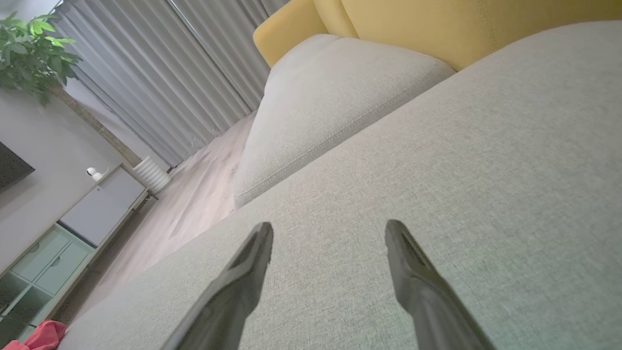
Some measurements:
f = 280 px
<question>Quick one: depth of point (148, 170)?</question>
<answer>314 centimeters</answer>
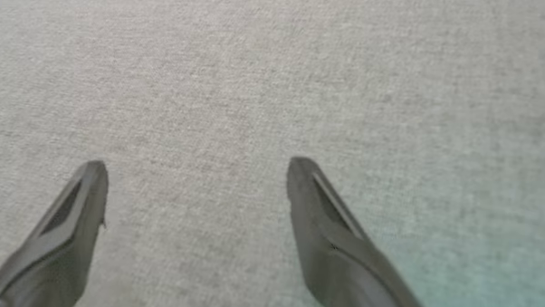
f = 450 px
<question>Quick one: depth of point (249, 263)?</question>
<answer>11 centimeters</answer>
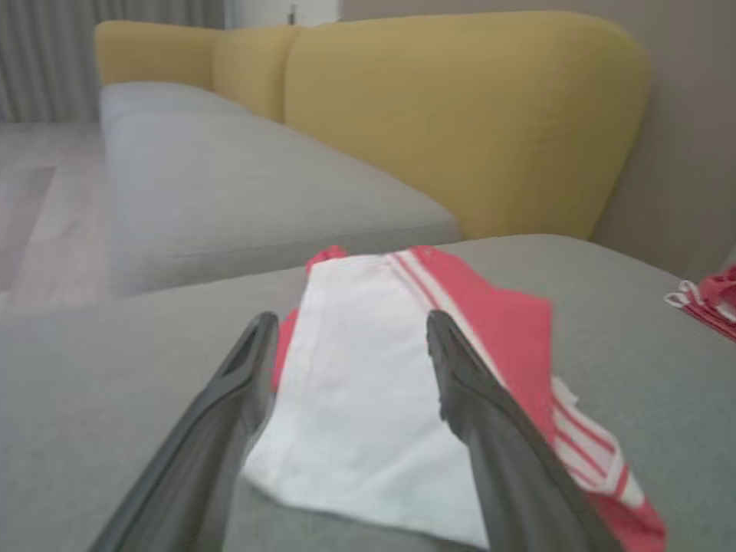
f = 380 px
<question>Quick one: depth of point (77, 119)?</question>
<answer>273 centimeters</answer>
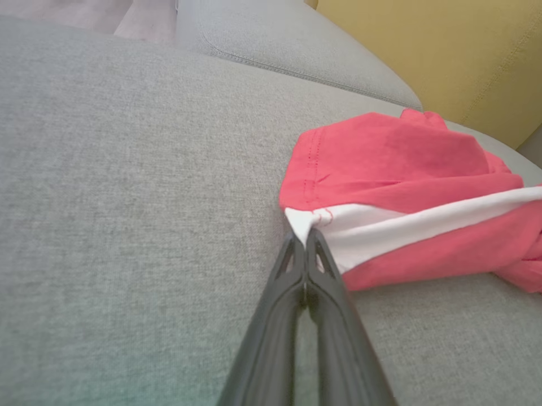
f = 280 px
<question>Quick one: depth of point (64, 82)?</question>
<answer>18 centimeters</answer>
